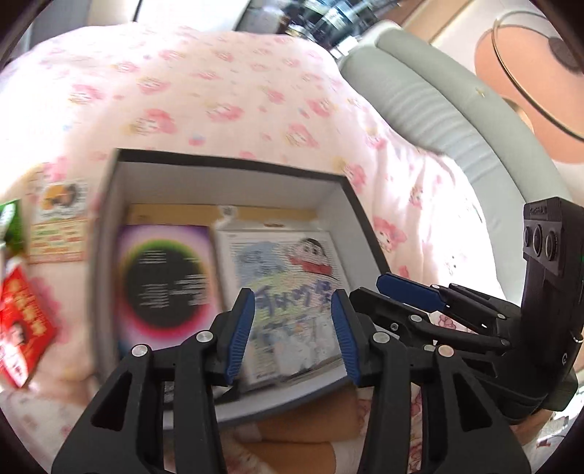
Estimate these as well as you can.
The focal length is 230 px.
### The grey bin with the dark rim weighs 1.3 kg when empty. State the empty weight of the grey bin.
The grey bin weighs 1.3 kg when empty.

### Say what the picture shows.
The picture shows a black two-jawed gripper above an open grey bin holding flat, packaged items, set on a pink floral sheet.

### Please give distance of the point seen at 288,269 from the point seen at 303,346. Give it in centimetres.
9.6cm.

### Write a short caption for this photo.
A black gripper reaches over a grey bin of flat packages on a floral bedsheet.

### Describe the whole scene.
An open grey bin with a dark rim sits on a pale sheet with pink flowers, and flat packages lie inside it, one of them dark with a colourful round design. A black gripper extends in from the lower right over the bin. More colourful items lie on the left, and a grey-green padded surface with studs curves along the upper right.

